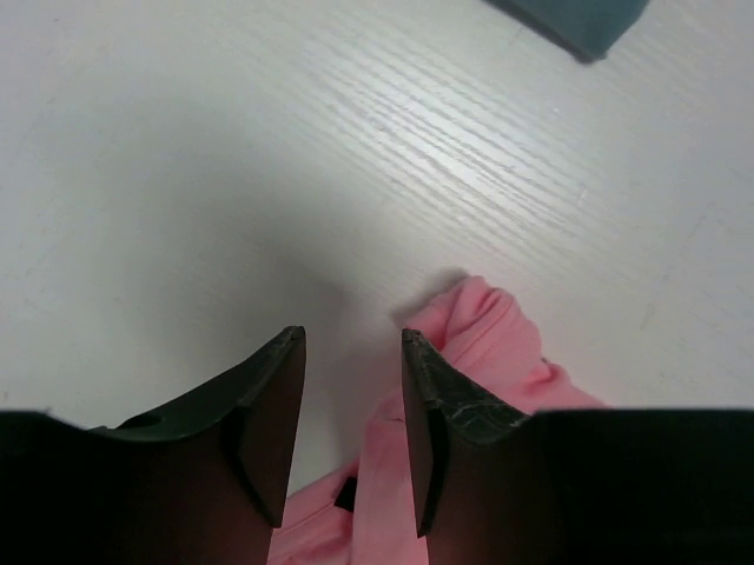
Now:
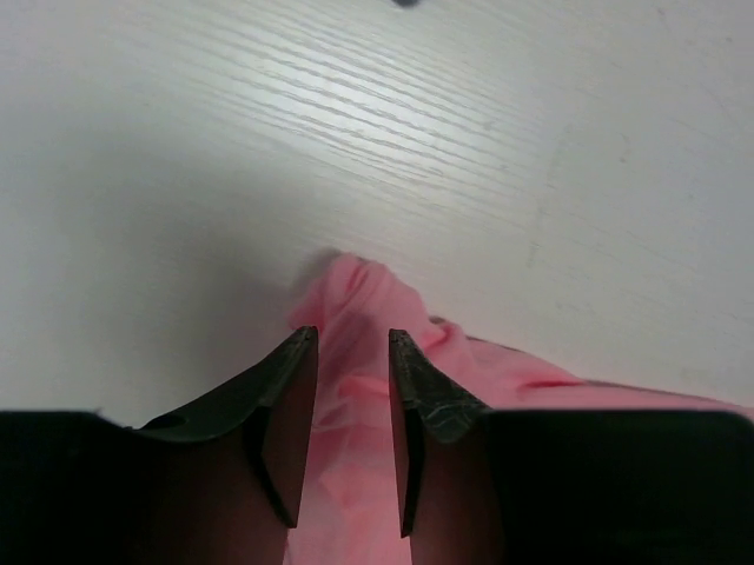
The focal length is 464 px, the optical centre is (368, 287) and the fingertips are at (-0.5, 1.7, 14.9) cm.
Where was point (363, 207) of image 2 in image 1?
[498, 237]
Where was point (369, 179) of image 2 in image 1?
[509, 213]
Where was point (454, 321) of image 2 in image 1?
[562, 366]
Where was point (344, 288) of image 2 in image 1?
[473, 309]
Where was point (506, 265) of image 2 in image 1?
[621, 322]
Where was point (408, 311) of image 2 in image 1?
[525, 346]
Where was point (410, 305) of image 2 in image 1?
[528, 340]
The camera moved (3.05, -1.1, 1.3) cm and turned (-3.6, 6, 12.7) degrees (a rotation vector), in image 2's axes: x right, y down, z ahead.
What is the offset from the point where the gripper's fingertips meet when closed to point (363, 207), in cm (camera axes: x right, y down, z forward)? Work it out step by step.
Same point in image 1: (498, 237)
Lens distortion: small
With the camera's turn undone = (498, 237) rotated by (3.6, -6, -12.7) degrees = (431, 187)
Shift in x = 431 − 363 = 68 px
Pixels from centre = 431 − 368 = 63 px
Depth = (focal length × move right − pixels from centre × move ahead) ÷ shift = (464 × 3.05 − 63 × 1.3) ÷ 68 = (1415.2 − 81.9) ÷ 68 = 1333.3 ÷ 68 = 19.6 cm
Right of the camera = (x − centre x) × depth ÷ focal length = (363 − 368) × 19.6 ÷ 464 = -0.2 cm
Down from the camera = (y − centre y) × depth ÷ focal length = (207 − 287) × 19.6 ÷ 464 = -3.4 cm
Offset = (right, down, depth) − fingertips = (-0.2, -3.4, 19.6) − (-0.5, 1.7, 14.9) = (0.3, -5.1, 4.7) cm
Between the fingers? no
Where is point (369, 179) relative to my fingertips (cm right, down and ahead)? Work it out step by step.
Same point in image 1: (509, 213)
Lens distortion: small
With the camera's turn undone = (509, 213) rotated by (3.6, -6, -12.7) degrees = (437, 161)
Shift in x = 437 − 369 = 68 px
Pixels from centre = 437 − 368 = 69 px
Depth = (focal length × move right − pixels from centre × move ahead) ÷ shift = (464 × 3.05 − 69 × 1.3) ÷ 68 = (1415.2 − 89.7) ÷ 68 = 1325.5 ÷ 68 = 19.5 cm
Right of the camera = (x − centre x) × depth ÷ focal length = (369 − 368) × 19.5 ÷ 464 = 0.0 cm
Down from the camera = (y − centre y) × depth ÷ focal length = (179 − 287) × 19.5 ÷ 464 = -4.5 cm
Offset = (right, down, depth) − fingertips = (0.0, -4.5, 19.5) − (-0.5, 1.7, 14.9) = (0.5, -6.2, 4.6) cm
Between the fingers? no
